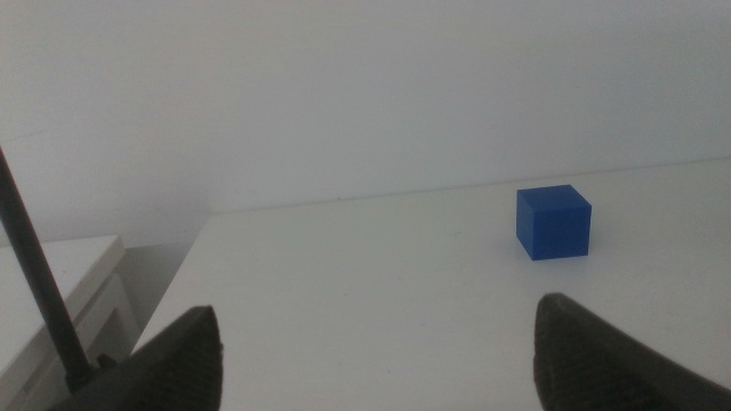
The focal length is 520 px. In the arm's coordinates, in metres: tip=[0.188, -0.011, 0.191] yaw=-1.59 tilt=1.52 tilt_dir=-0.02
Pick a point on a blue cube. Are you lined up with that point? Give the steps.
Blue cube: pixel (554, 210)
Going straight down, the gripper lands: below the picture
Gap right in the picture ≈ 0.153 m
Gap up in the picture ≈ 0.317 m
Picture right, in the arm's axes = (cos(yaw), sin(yaw)) = (cos(-1.59), sin(-1.59)) = (-0.019, -1.000)
Picture up, in the arm's axes = (-sin(yaw), cos(yaw)) = (1.000, -0.019)
Move = gap right × picture right + gap up × picture up = 0.153 × (-0.019, -1.000) + 0.317 × (1.000, -0.019) = (0.314, -0.159) m
New position = tip + move = (0.188, -0.011) + (0.314, -0.159) = (0.502, -0.170) m
Distance to move = √(0.314² + (-0.159)²) = 0.352 m
Lined up (within 0.02 m)? 0.352 ≥ 0.02, so no
